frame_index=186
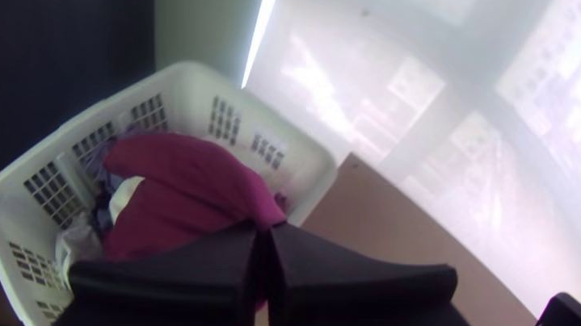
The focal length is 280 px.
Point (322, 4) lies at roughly 58.0 cm from the camera.
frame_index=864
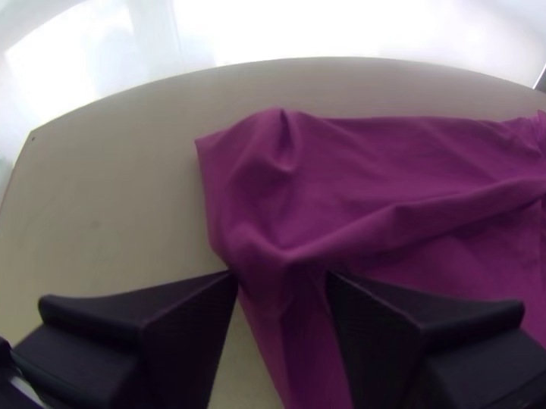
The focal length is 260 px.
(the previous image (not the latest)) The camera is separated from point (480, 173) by 60.0 cm.
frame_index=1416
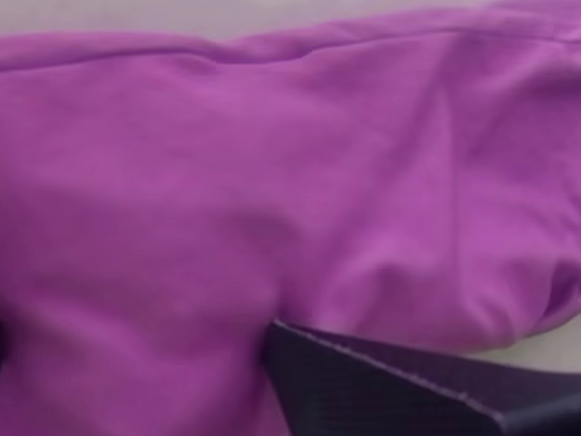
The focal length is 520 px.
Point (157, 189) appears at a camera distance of 11.8 cm.
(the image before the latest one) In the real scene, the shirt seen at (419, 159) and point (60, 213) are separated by 31.0 cm, point to point.
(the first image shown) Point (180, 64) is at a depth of 55.2 cm.
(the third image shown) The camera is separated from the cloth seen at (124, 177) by 11.5 cm.
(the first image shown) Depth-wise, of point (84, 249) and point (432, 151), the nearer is point (84, 249).
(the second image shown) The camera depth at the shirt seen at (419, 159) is 18.7 cm.
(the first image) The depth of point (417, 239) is 46.6 cm.
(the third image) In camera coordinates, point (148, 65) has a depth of 12.5 cm.
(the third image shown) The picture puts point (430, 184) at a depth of 16.8 cm.
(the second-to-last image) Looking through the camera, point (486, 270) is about 13.4 cm away.
